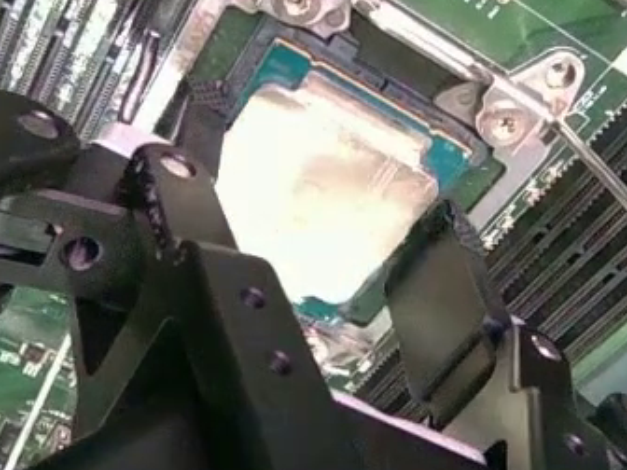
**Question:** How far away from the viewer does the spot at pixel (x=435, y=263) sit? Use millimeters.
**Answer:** 144 millimeters.

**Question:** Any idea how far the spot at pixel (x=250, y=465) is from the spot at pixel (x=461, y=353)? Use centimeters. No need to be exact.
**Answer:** Just about 7 centimeters.

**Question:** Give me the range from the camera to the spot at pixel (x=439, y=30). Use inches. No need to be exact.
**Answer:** About 5 inches from the camera.

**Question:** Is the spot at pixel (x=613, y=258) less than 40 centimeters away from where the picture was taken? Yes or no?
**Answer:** yes

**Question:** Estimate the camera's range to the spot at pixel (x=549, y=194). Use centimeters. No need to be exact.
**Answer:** Roughly 16 centimeters from the viewpoint.

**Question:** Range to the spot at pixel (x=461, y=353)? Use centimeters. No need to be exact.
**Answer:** Roughly 12 centimeters.

